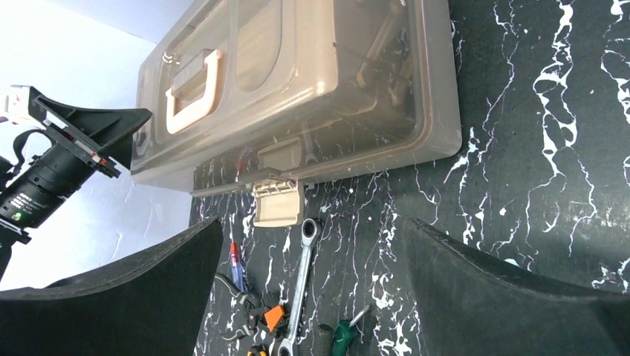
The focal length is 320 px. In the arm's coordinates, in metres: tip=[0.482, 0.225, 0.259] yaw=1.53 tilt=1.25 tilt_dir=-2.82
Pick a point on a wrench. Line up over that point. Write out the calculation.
Wrench: pixel (311, 226)
Going straight down, the gripper lands at: (490, 236)
Offset right in the picture ≈ -0.246 m
Offset up in the picture ≈ 0.024 m
Picture right, in the arm's axes = (cos(yaw), sin(yaw)) = (cos(1.53), sin(1.53)) = (0.041, 0.999)
Picture up, in the arm's axes = (-sin(yaw), cos(yaw)) = (-0.999, 0.041)
Move = offset right · picture right + offset up · picture up = -0.246 · (0.041, 0.999) + 0.024 · (-0.999, 0.041) = (-0.034, -0.245) m
Target = tip + move = (0.482, 0.225) + (-0.034, -0.245) = (0.448, -0.020) m
Length of the move = √((-0.034)² + (-0.245)²) = 0.247 m
Lined up before moving (within 0.02 m)? 0.247 ≥ 0.02, so no
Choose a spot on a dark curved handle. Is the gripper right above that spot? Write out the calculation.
Dark curved handle: pixel (325, 331)
Going straight down, the gripper lands at: (490, 236)
Offset right in the picture ≈ -0.190 m
Offset up in the picture ≈ -0.110 m
Picture right, in the arm's axes = (cos(yaw), sin(yaw)) = (cos(1.53), sin(1.53)) = (0.041, 0.999)
Picture up, in the arm's axes = (-sin(yaw), cos(yaw)) = (-0.999, 0.041)
Move = offset right · picture right + offset up · picture up = -0.190 · (0.041, 0.999) + (-0.110) · (-0.999, 0.041) = (0.102, -0.194) m
Target = tip + move = (0.482, 0.225) + (0.102, -0.194) = (0.584, 0.031) m
Length of the move = √(0.102² + (-0.194)²) = 0.219 m
Lined up (within 0.02 m)? 0.219 ≥ 0.02, so no
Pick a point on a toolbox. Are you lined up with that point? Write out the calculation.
Toolbox: pixel (298, 89)
Going straight down, the gripper lands at: (490, 236)
Offset right in the picture ≈ -0.038 m
Offset up in the picture ≈ 0.092 m
Picture right, in the arm's axes = (cos(yaw), sin(yaw)) = (cos(1.53), sin(1.53)) = (0.041, 0.999)
Picture up, in the arm's axes = (-sin(yaw), cos(yaw)) = (-0.999, 0.041)
Move = offset right · picture right + offset up · picture up = -0.038 · (0.041, 0.999) + 0.092 · (-0.999, 0.041) = (-0.093, -0.034) m
Target = tip + move = (0.482, 0.225) + (-0.093, -0.034) = (0.389, 0.191) m
Length of the move = √((-0.093)² + (-0.034)²) = 0.099 m
Lined up (within 0.02 m)? 0.099 ≥ 0.02, so no
